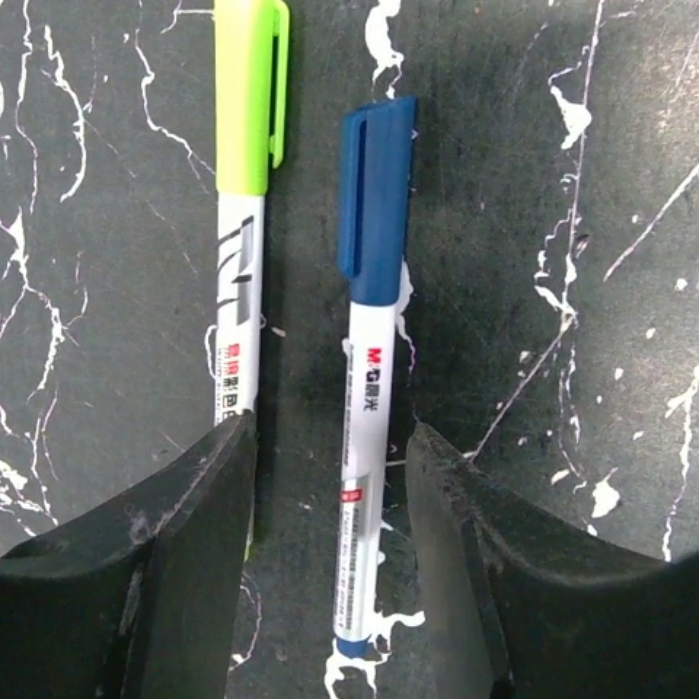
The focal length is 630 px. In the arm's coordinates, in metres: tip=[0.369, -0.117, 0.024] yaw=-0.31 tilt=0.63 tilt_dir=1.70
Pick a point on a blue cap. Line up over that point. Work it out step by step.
Blue cap: pixel (376, 131)
Going straight down, the gripper lands at: (339, 420)
Error right in the picture ≈ 0.011 m
Error up in the picture ≈ 0.068 m
Picture right, in the arm's axes = (cos(yaw), sin(yaw)) = (cos(-0.31), sin(-0.31)) = (0.952, -0.305)
Picture up, in the arm's axes = (-sin(yaw), cos(yaw)) = (0.305, 0.952)
Move = error right × picture right + error up × picture up = 0.011 × (0.952, -0.305) + 0.068 × (0.305, 0.952) = (0.031, 0.061) m
Target = tip + move = (0.369, -0.117) + (0.031, 0.061) = (0.400, -0.056) m
Length of the move = √(0.031² + 0.061²) = 0.068 m
Already lined up (within 0.02 m)? 0.068 ≥ 0.02, so no
